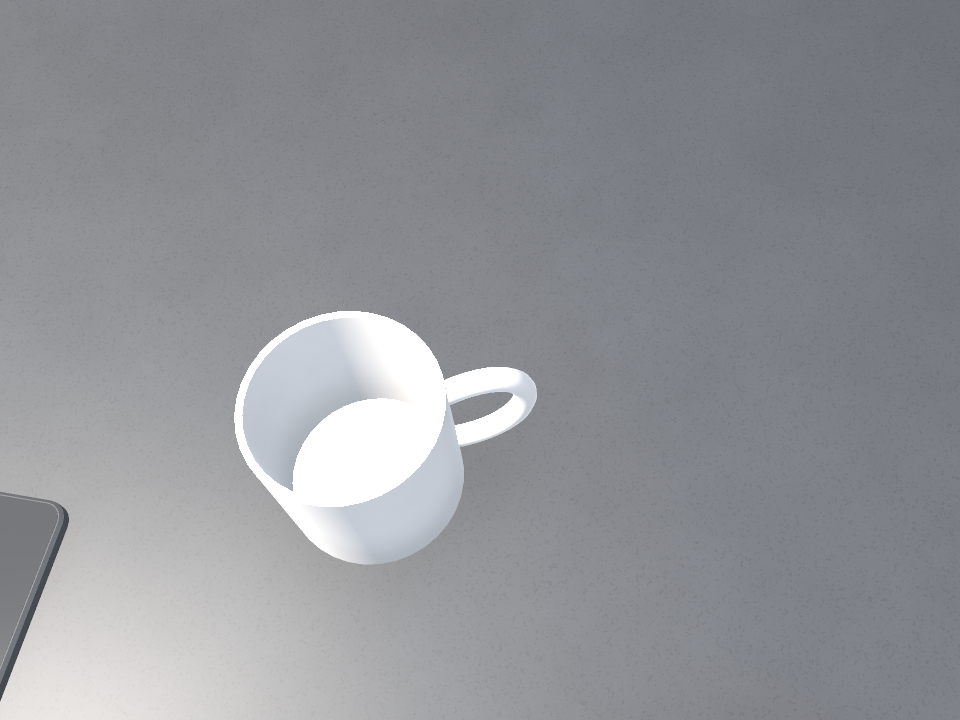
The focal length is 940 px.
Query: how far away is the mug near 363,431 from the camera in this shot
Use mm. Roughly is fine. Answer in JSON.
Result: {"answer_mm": 436}
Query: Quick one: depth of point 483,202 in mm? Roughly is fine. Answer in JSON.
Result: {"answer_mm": 494}
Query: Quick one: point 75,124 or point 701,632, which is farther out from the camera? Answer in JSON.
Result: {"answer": "point 75,124"}
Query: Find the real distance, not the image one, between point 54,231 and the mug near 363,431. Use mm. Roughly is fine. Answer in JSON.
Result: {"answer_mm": 212}
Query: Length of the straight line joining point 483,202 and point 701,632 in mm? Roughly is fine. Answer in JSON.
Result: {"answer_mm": 238}
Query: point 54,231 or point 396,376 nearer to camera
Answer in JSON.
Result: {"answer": "point 396,376"}
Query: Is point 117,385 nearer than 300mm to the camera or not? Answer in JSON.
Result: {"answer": false}
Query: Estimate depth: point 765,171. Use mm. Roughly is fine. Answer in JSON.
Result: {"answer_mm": 491}
